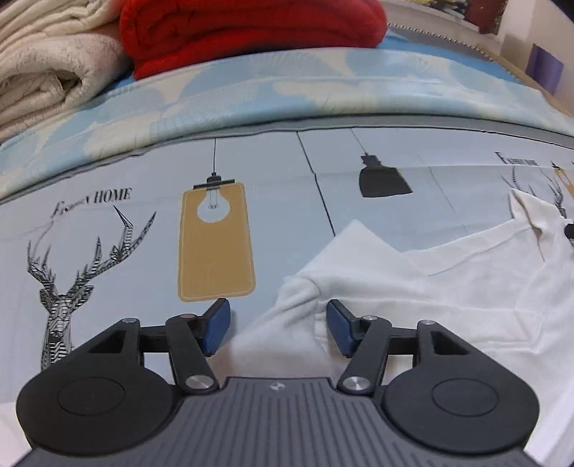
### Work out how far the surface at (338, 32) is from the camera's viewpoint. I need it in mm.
It's roughly 426 mm from the lens.

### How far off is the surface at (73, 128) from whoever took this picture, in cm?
About 35.3 cm from the camera.

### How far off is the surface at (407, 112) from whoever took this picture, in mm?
It's about 328 mm away.

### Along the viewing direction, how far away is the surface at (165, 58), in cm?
Maybe 41.3 cm.

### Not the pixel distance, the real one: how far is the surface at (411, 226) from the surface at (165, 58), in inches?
About 21.0 in apart.

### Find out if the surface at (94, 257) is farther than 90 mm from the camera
Yes

